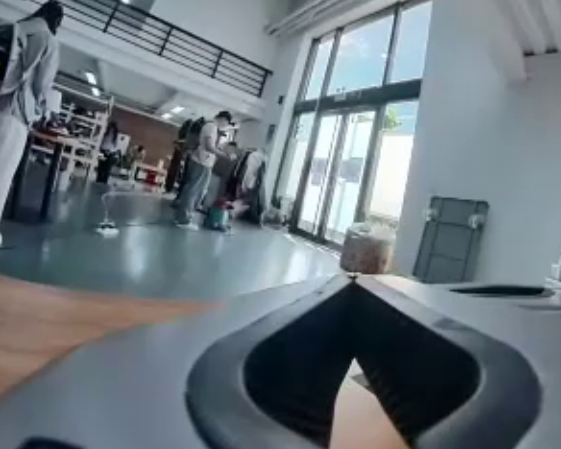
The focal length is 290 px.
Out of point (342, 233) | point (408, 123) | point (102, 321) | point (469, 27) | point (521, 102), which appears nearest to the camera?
point (102, 321)

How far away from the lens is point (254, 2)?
5.475 meters

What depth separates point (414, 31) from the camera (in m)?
3.378

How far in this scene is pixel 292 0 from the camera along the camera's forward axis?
5.699 metres

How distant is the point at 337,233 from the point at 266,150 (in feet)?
8.512

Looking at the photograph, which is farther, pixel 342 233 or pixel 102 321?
pixel 342 233

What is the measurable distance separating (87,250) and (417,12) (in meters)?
5.152

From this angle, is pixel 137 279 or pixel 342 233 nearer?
pixel 137 279

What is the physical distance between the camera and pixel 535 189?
6.300ft

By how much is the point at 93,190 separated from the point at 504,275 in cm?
563.6

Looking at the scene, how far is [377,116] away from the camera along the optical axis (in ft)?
12.689

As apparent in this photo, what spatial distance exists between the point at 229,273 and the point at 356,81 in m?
3.651

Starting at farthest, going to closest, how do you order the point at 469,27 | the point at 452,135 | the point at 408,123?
the point at 408,123
the point at 452,135
the point at 469,27

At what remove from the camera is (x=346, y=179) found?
4.374 m

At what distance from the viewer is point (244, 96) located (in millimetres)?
6121

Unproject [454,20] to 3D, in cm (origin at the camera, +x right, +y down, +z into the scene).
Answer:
(209.1, -244.8, 251.7)

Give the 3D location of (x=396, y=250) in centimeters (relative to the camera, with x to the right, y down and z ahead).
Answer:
(126.5, 33.3, 312.9)

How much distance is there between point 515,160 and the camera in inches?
80.78

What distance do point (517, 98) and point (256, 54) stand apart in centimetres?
580.1

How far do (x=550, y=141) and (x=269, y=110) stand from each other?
17.918 ft

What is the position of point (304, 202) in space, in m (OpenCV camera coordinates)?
(0.416, -0.380, 5.191)

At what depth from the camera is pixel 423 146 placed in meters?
2.909

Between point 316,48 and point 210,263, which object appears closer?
point 210,263
